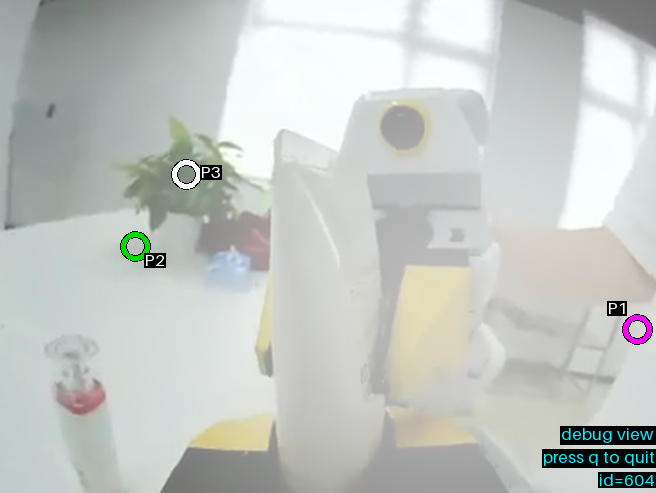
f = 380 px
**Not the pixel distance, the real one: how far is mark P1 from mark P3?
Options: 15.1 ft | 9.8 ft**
9.8 ft

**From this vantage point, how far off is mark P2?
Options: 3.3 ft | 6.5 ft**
3.3 ft

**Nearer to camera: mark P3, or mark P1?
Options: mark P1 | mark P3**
mark P3

